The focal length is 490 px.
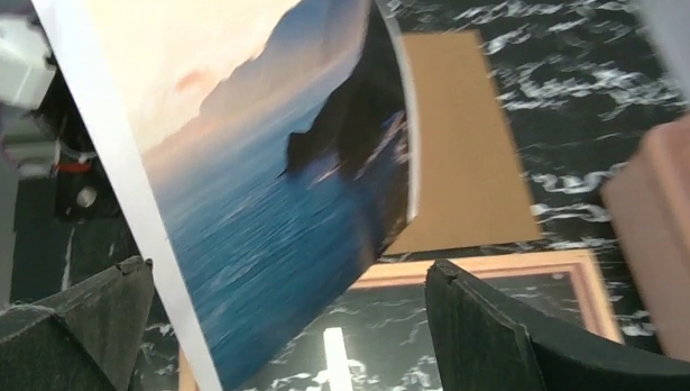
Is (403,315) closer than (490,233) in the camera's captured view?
Yes

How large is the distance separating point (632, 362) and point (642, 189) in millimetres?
524

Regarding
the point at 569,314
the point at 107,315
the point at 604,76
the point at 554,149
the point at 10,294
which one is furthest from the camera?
the point at 604,76

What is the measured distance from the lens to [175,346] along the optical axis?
1.520ft

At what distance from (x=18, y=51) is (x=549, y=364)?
454 millimetres

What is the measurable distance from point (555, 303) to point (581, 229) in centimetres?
10.0

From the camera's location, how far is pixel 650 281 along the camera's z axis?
524 millimetres

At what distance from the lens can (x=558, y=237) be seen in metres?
0.567

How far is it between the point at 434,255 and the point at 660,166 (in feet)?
0.761

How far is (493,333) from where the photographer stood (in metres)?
0.097

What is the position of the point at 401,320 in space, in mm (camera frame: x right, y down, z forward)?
(57, 129, 503)

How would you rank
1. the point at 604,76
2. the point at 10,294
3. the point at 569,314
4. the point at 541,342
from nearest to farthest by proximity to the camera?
1. the point at 541,342
2. the point at 10,294
3. the point at 569,314
4. the point at 604,76

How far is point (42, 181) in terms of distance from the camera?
518 mm

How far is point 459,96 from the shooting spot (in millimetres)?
635

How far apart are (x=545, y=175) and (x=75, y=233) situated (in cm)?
54.2

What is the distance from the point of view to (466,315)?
0.113 m

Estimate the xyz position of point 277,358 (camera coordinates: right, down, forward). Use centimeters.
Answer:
(-6.7, 16.1, 47.0)

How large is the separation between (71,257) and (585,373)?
528 millimetres

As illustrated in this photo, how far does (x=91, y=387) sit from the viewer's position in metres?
0.102

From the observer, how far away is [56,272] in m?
0.477

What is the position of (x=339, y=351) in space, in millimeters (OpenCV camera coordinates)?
(-6, 155, 481)

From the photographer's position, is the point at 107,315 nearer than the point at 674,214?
Yes

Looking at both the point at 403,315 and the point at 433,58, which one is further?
the point at 433,58
